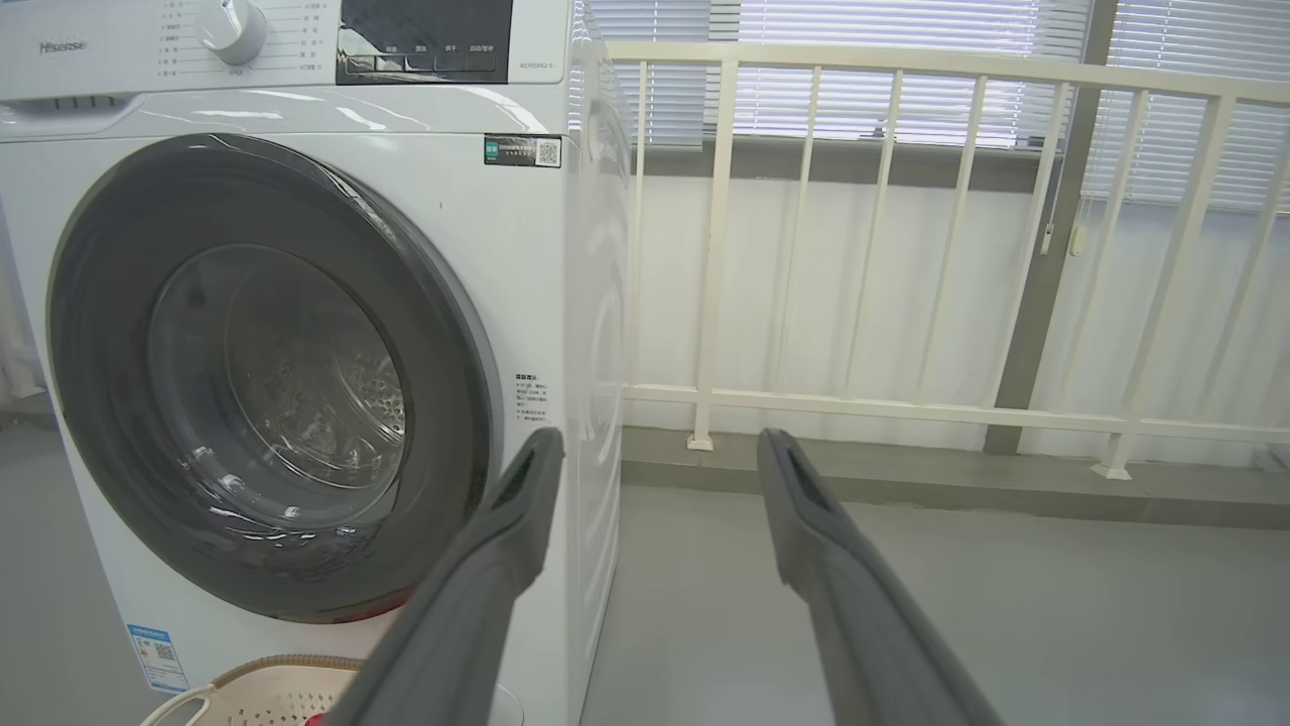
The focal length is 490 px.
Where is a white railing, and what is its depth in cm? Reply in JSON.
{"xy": [732, 56], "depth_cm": 106.0}
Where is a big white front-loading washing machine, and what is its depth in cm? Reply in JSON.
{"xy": [315, 177], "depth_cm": 39.4}
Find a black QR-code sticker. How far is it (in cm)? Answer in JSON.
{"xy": [548, 144], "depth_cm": 41.6}
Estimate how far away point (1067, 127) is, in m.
1.227
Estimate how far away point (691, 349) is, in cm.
145.4
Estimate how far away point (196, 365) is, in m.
0.555
